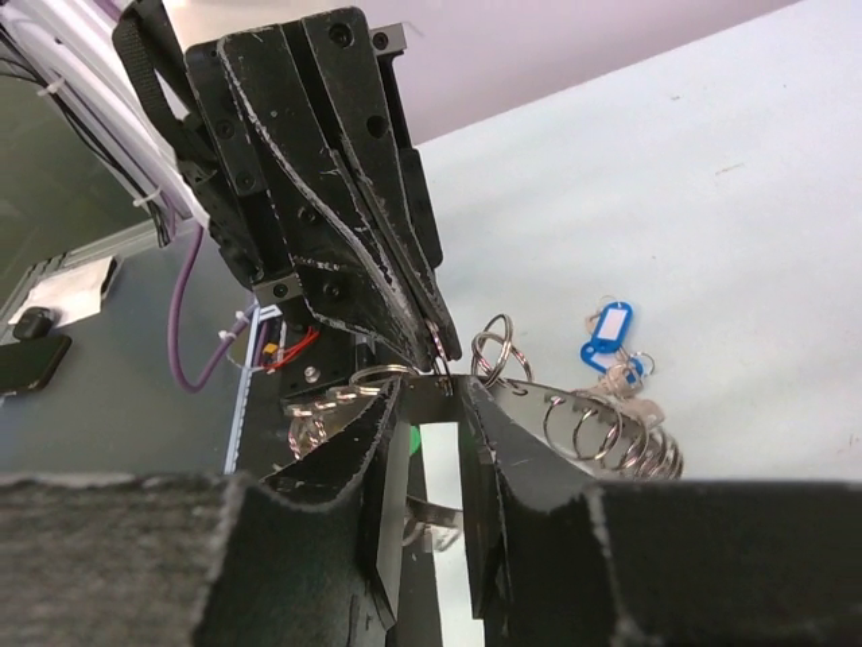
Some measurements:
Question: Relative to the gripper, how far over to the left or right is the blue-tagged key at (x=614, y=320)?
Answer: Right 13.6 cm.

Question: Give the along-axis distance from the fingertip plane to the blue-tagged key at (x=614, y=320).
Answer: 17.4 cm.

